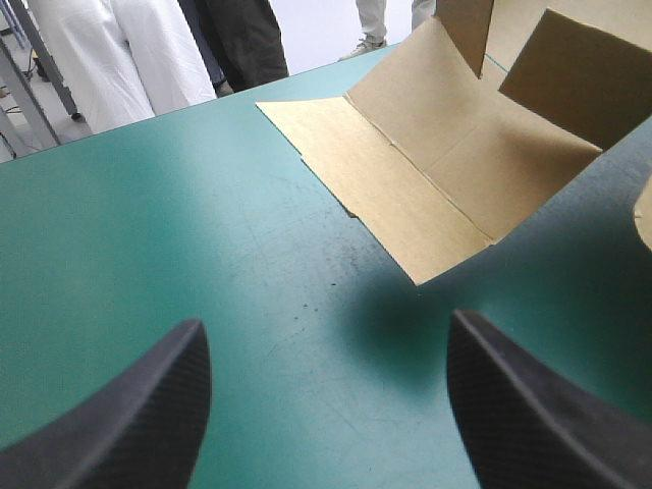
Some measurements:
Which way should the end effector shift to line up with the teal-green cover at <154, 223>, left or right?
left

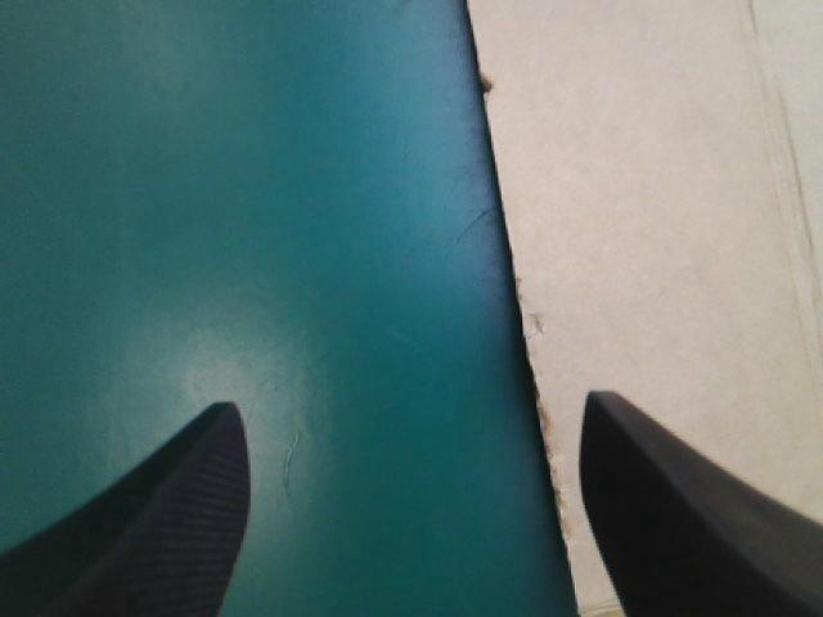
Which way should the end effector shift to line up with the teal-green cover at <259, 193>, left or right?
left

